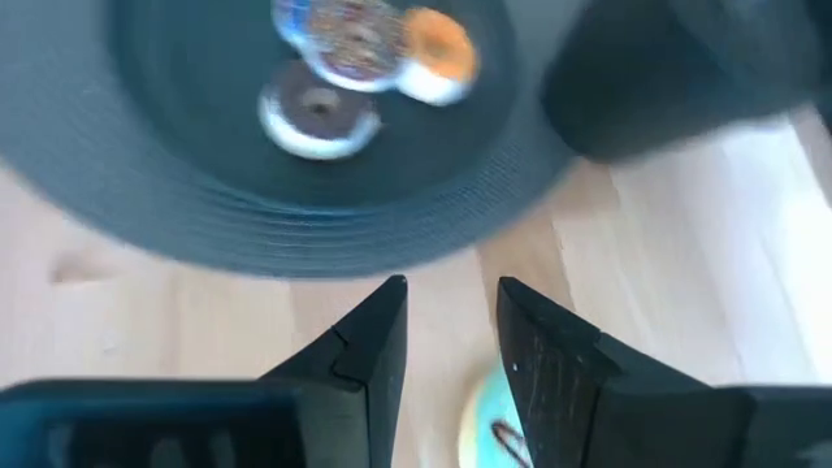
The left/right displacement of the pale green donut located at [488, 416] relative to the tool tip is 19 millimeters right.
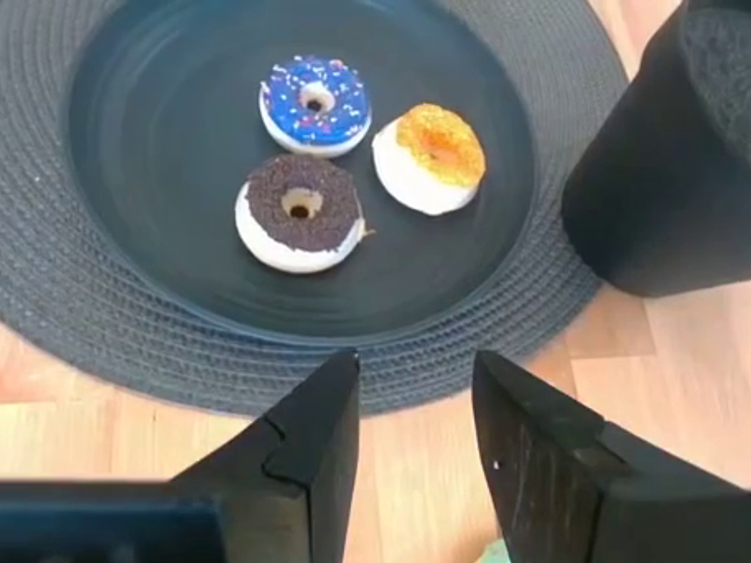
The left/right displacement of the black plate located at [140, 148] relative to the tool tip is 106 millimeters left.
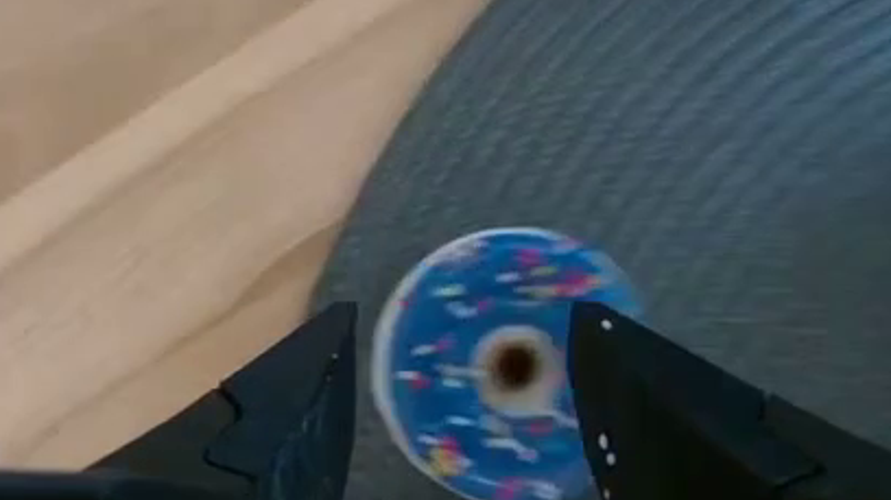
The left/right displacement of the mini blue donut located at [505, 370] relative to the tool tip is 11 millimeters right.
